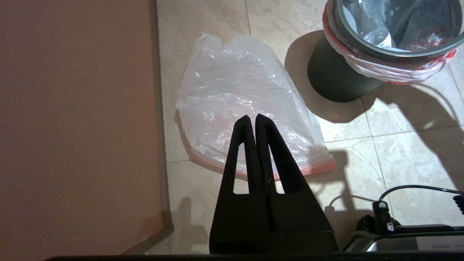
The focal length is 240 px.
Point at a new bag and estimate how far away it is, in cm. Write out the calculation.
Pixel: (236, 90)
Endpoints: (176, 101), (305, 105)
Size in the image = √((305 - 176)² + (105 - 101)²) = 129 px
True size ≈ 31.6 cm
Distance = focal length · true size / size in the image = 240 · 31.6 / 129 = 58.8 cm
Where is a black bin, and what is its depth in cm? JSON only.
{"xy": [334, 79], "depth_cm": 61.2}
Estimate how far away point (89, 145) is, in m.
0.33
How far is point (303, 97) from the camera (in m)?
0.72
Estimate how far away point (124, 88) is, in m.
0.47
